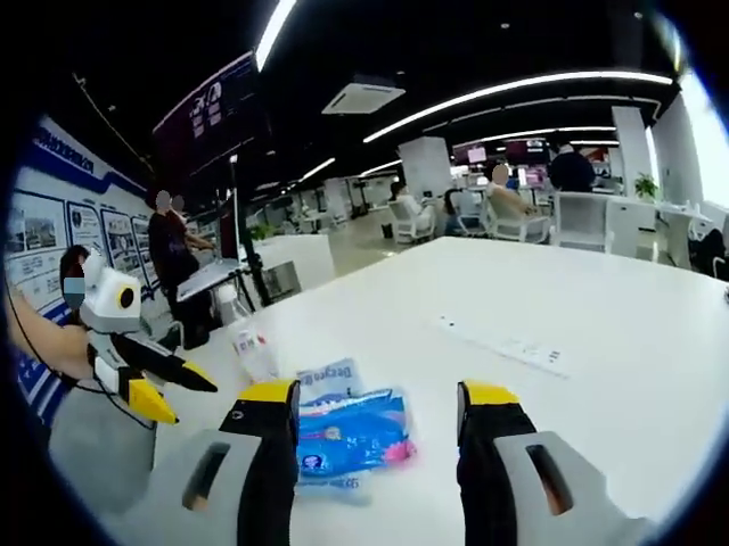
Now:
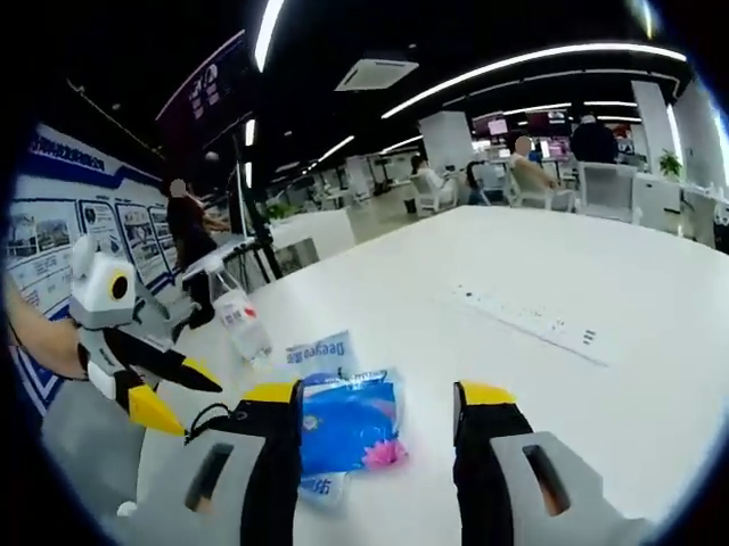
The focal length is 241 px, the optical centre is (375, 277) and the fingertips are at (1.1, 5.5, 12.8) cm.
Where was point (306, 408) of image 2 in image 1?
[330, 421]
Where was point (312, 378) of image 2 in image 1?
[326, 397]
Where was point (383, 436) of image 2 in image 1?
[395, 438]
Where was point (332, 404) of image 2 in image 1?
[348, 416]
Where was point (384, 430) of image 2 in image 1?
[396, 434]
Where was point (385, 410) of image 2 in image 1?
[395, 418]
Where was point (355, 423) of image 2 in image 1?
[371, 430]
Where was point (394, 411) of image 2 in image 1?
[403, 418]
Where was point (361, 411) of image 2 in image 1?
[375, 420]
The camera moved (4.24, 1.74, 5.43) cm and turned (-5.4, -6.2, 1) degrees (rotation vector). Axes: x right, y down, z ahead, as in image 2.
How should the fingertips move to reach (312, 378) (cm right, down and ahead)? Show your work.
Same point in image 1: (326, 397)
Lens distortion: small
With the camera's turn undone = (326, 397) rotated by (5.4, 6.2, -1) degrees = (356, 369)
Disparity in x = 356 - 312 = 44 px
Pixels from centre = 356 - 375 = -19 px
Depth = (focal length · move right - pixels from centre · move ahead) / disparity = (241 · 4.24 - (-19) · 5.43) / 44 = (1021.84 - (-103.17)) / 44 = 1125.01 / 44 = 25.6 cm
Right of the camera ≈ -7.3 cm
Down from the camera ≈ 11.7 cm
From the fingertips = (right, down, depth) - fingertips = (-7.3, 11.7, 25.6) - (1.1, 5.5, 12.8) = (-8.4, 6.2, 12.8) cm
Is that point where the fingertips would close? no
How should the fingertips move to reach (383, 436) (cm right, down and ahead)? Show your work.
Same point in image 1: (395, 438)
Lens distortion: too large to triangulate
Estimated depth ≈ 16.3 cm
Right of the camera ≈ 0.6 cm
Down from the camera ≈ 12.8 cm
From the fingertips = (right, down, depth) - fingertips = (0.6, 12.8, 16.3) - (1.1, 5.5, 12.8) = (-0.5, 7.3, 3.5) cm
Is that point where the fingertips would close? no
